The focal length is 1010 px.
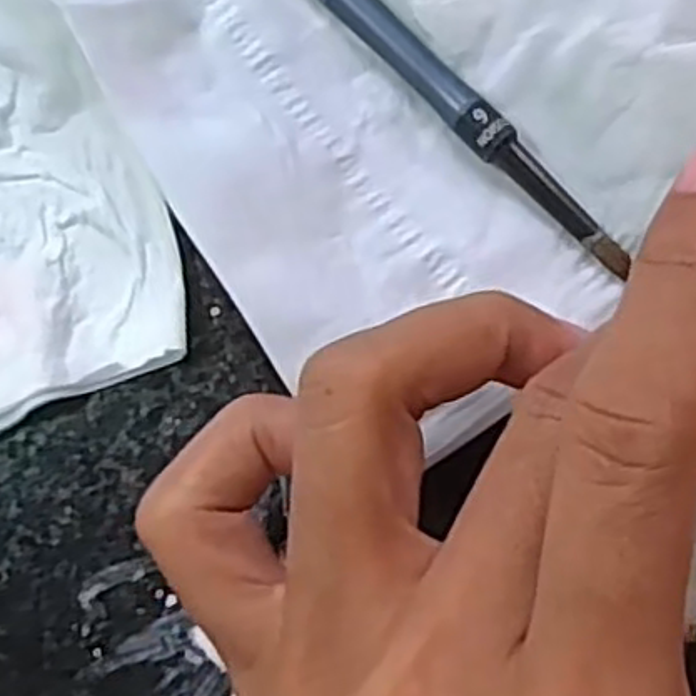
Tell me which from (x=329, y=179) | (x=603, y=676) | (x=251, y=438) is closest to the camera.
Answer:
(x=603, y=676)

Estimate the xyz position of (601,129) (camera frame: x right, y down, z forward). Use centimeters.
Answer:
(4.8, -4.1, 18.4)

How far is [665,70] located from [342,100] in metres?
0.063

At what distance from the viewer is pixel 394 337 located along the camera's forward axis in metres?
0.147

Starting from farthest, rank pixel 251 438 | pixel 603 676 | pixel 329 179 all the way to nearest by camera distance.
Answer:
pixel 329 179
pixel 251 438
pixel 603 676

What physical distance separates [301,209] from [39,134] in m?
0.059

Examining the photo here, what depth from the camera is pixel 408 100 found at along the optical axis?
197 mm

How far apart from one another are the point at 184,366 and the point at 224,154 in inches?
1.61

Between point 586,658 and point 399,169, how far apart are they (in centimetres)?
10.8

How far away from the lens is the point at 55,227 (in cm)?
20.2

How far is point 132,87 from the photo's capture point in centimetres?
18.0

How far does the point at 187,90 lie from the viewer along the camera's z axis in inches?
7.40

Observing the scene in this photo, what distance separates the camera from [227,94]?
0.191 metres

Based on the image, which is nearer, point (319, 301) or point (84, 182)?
point (319, 301)

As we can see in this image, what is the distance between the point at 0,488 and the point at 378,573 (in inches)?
3.36

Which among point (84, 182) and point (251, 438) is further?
point (84, 182)

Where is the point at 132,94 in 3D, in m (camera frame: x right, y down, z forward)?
(-0.037, -0.044, 0.179)

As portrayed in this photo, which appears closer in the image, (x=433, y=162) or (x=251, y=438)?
(x=251, y=438)

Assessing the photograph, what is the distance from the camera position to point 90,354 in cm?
19.6

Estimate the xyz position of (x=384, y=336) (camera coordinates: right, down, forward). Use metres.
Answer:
(0.006, -0.002, 0.146)

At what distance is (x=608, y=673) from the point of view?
0.115 metres

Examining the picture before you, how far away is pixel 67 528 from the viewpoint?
0.195 metres
